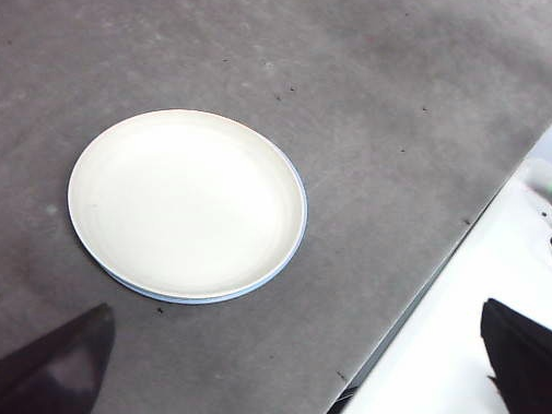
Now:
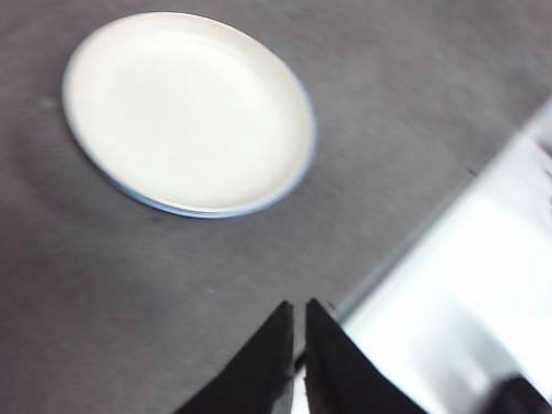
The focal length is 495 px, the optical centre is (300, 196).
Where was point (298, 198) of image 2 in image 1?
[298, 270]
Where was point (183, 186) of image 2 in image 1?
[184, 273]
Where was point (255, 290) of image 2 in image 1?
[263, 369]
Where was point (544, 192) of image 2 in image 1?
[542, 233]
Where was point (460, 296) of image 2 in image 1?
[472, 351]
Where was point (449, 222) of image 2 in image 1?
[451, 276]
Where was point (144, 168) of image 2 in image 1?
[146, 260]
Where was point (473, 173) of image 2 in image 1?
[468, 222]
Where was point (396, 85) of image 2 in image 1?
[382, 148]
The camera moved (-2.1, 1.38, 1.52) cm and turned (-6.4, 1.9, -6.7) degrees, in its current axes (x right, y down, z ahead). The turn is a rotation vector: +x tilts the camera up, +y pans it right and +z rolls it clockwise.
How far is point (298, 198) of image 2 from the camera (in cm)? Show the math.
In image 1: (298, 270)
Lens distortion: small
Without the rotation = (298, 270) rotated by (6.4, -1.9, 6.7) degrees = (276, 213)
Parallax in x = 276 − 298 = -22 px
Pixels from centre = 276 − 300 = -24 px
Depth = (focal length × move right − pixels from centre × move ahead) / parallax = (495 × (-2.1) − (-24) × 1.52) / (-22) = (-1039.5 − (-36.48)) / (-22) = -1003.02 / (-22) = 45.6 cm
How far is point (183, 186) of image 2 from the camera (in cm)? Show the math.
In image 1: (184, 273)
Lens distortion: small
Without the rotation = (184, 273) rotated by (6.4, -1.9, 6.7) degrees = (163, 203)
Parallax in x = 163 − 183 = -20 px
Pixels from centre = 163 − 300 = -137 px
Depth = (focal length × move right − pixels from centre × move ahead) / parallax = (495 × (-2.1) − (-137) × 1.52) / (-20) = (-1039.5 − (-208.24)) / (-20) = -831.26 / (-20) = 41.6 cm
